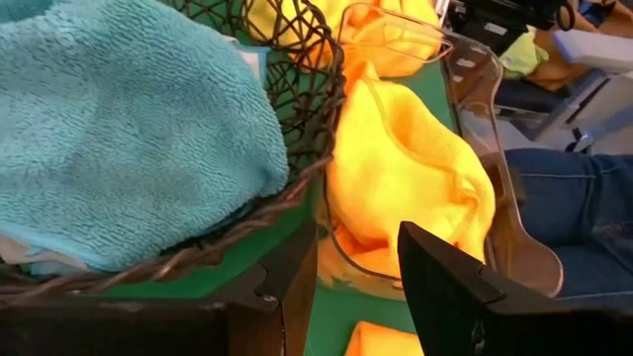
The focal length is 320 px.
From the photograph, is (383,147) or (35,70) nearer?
(35,70)

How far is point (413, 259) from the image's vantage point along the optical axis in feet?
0.284

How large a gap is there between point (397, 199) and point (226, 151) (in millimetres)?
105

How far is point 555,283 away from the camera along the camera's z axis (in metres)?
0.207

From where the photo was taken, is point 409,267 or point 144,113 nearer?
point 409,267

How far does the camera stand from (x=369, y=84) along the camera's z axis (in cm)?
24.6

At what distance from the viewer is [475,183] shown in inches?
8.30

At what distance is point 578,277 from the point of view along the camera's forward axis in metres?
0.433

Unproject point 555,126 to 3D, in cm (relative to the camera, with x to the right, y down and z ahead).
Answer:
(79.8, -18.6, 107.0)

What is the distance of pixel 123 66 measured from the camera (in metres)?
0.141

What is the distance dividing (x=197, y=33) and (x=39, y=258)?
0.138 meters

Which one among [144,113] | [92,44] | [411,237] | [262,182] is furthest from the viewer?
[262,182]

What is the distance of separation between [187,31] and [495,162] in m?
0.301

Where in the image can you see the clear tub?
(510, 222)

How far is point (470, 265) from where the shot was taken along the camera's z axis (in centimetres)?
7.2

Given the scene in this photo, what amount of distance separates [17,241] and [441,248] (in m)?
0.197

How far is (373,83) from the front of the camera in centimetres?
26.0

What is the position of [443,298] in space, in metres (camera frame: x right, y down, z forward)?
(0.027, 0.026, 0.070)
